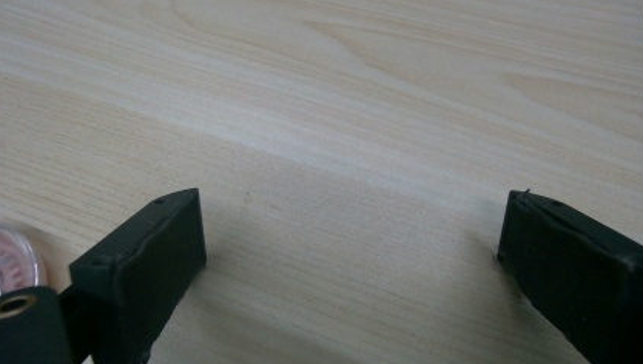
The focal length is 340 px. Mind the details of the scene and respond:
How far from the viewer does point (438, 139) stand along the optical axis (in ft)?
0.393

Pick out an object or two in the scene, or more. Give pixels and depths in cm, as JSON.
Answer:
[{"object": "pink dispenser", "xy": [11, 264], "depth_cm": 9.1}]

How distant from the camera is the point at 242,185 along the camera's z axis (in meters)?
0.111

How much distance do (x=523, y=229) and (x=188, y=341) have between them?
0.089 metres

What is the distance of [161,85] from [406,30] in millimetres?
106

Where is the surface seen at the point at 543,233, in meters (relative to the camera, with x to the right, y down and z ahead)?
(0.048, 0.011, 0.072)

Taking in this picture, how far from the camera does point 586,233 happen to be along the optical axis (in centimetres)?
6.3

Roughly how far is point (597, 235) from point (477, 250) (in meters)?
0.040

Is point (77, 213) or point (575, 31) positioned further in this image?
point (575, 31)

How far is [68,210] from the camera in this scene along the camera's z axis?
0.106 m

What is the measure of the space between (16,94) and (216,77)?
77mm

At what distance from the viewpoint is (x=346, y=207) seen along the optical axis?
0.352ft

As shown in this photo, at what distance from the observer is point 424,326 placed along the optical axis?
0.298ft

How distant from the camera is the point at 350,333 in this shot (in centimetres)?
9.0

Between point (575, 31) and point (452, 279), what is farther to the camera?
point (575, 31)

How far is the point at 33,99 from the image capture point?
12.8 cm

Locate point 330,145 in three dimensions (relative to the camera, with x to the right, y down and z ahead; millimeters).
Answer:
(3, -13, 118)

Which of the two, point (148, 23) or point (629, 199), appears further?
point (148, 23)
